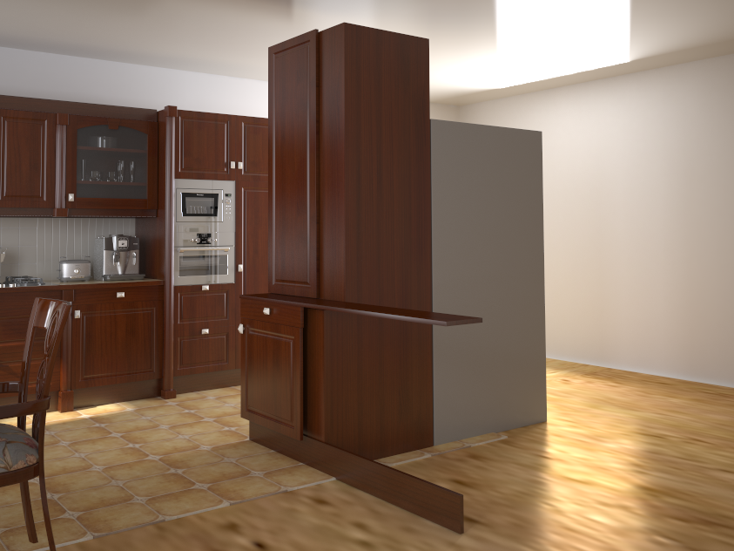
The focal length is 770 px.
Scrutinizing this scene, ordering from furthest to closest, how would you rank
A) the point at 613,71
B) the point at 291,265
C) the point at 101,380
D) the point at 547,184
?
the point at 547,184 → the point at 613,71 → the point at 101,380 → the point at 291,265

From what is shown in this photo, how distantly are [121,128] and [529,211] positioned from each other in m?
2.87

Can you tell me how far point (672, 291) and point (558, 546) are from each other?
3.68 meters

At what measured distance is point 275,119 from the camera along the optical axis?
428cm

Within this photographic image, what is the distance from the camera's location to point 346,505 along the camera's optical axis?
3365 millimetres

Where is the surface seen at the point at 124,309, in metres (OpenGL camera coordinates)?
(-1.64, -0.23, -5.31)

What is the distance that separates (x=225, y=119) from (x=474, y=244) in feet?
7.71

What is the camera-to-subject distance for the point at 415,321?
309 cm

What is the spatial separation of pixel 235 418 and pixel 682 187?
3.78 meters

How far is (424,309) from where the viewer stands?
4133 mm

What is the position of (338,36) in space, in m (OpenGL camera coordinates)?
(-0.15, 1.20, -3.79)

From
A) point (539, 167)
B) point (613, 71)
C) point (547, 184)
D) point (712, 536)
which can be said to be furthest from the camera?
point (547, 184)

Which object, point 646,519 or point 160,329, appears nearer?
point 646,519

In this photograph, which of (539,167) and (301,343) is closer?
(301,343)

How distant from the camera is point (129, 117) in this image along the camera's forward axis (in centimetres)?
538

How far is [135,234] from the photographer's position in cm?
590

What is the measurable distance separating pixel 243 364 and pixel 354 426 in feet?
2.56

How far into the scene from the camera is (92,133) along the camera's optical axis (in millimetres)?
5226

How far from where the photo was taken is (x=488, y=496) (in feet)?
11.3

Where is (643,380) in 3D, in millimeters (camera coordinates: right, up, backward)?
(2121, -797, -5980)

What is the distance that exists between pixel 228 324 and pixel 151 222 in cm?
93

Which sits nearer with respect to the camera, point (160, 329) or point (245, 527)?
point (245, 527)

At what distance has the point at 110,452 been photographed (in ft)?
13.7
